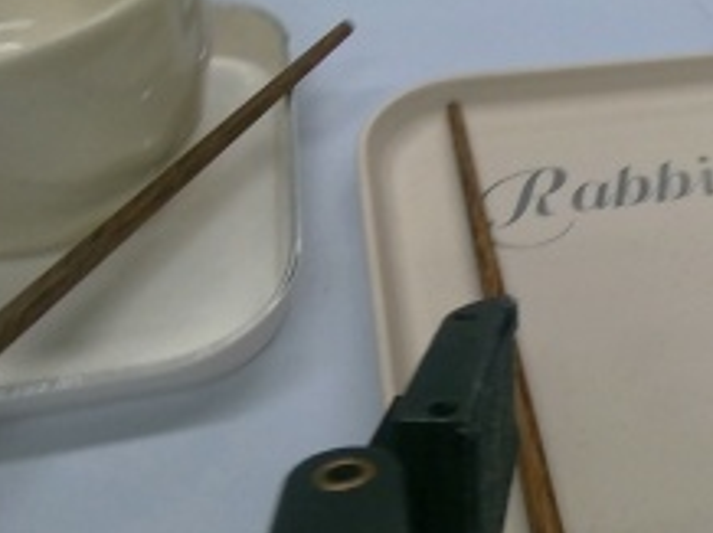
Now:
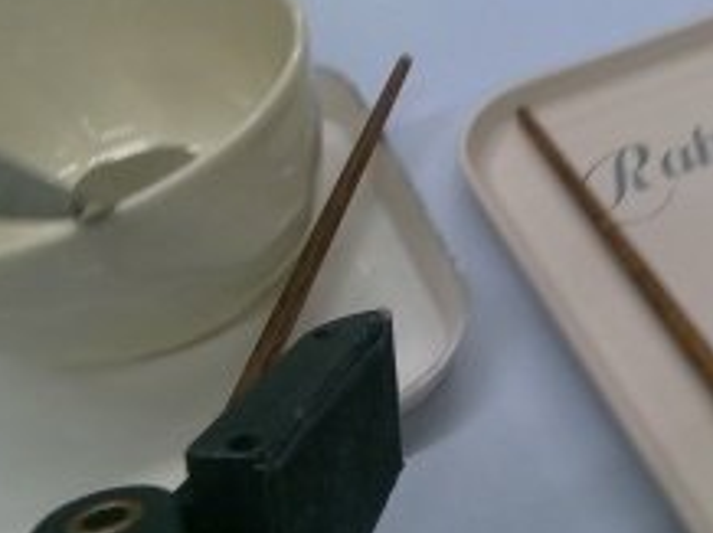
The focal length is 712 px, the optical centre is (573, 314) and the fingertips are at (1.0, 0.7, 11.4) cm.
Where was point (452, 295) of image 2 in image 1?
[285, 276]
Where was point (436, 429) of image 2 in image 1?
[220, 410]
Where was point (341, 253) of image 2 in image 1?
[202, 206]
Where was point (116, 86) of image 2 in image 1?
out of view
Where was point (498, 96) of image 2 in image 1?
[430, 83]
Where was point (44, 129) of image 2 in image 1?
out of view
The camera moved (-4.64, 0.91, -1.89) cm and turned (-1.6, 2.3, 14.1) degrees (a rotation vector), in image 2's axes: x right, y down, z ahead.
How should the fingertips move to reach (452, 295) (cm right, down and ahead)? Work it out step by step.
Match in image 1: (285, 276)
Lens distortion: small
With the camera's turn undone = (285, 276) rotated by (1.6, -2.3, -14.1) degrees = (248, 332)
Disparity in x = 248 - 452 = -204 px
Pixels from centre = 248 - 573 = -325 px
Depth = (focal length * move right - pixels from centre * move ahead) / disparity = (712 * (-4.64) - (-325) * (-1.89)) / (-204) = (-3303.68 - 614.25) / (-204) = -3917.93 / (-204) = 19.2 cm
Right of the camera = (x - centre x) * depth / focal length = (452 - 573) * 19.2 / 712 = -3.3 cm
Down from the camera = (y - centre y) * depth / focal length = (295 - 314) * 19.2 / 712 = -0.5 cm
From the fingertips = (right, down, depth) - fingertips = (-3.3, -0.5, 19.2) - (1.0, 0.7, 11.4) = (-4.3, -1.2, 7.8) cm
If I closed now, would that point be between the fingertips? no
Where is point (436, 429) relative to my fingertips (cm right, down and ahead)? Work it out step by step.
Match in image 1: (220, 410)
Lens distortion: small
With the camera's turn undone = (220, 410) rotated by (1.6, -2.3, -14.1) degrees = (218, 480)
Disparity in x = 218 - 436 = -218 px
Pixels from centre = 218 - 573 = -355 px
Depth = (focal length * move right - pixels from centre * move ahead) / disparity = (712 * (-4.64) - (-355) * (-1.89)) / (-218) = (-3303.68 - 670.95) / (-218) = -3974.63 / (-218) = 18.2 cm
Right of the camera = (x - centre x) * depth / focal length = (436 - 573) * 18.2 / 712 = -3.5 cm
Down from the camera = (y - centre y) * depth / focal length = (429 - 314) * 18.2 / 712 = 2.9 cm
From the fingertips = (right, down, depth) - fingertips = (-3.5, 2.9, 18.2) - (1.0, 0.7, 11.4) = (-4.5, 2.2, 6.8) cm
If I closed now, would that point be between the fingertips? no
